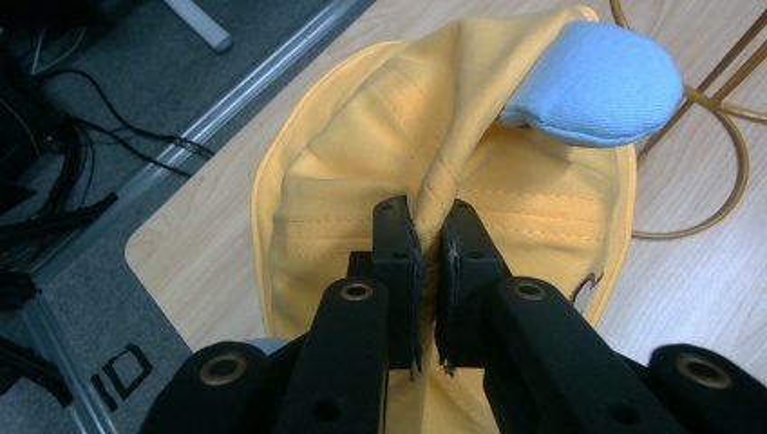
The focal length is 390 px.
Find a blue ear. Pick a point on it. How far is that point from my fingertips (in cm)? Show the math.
Where the fingertips would meet: pixel (417, 243), depth ~ 11.4 cm
Blue ear: pixel (597, 94), depth ~ 9.3 cm
Ahead = object depth - fingertip depth = 9.3 - 11.4 = -2.1 cm
Right of the fingertips ~ 4.2 cm
Down from the fingertips ~ -3.7 cm
Distance = sqrt(ahead**2 + right**2 + down**2) = sqrt((-2.1)**2 + 4.2**2 + (-3.7)**2) = 6.0 cm
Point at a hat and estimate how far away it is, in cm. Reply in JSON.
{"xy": [485, 113], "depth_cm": 10.3}
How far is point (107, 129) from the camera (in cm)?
131.8
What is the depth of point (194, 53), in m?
1.353
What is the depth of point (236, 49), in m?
1.322
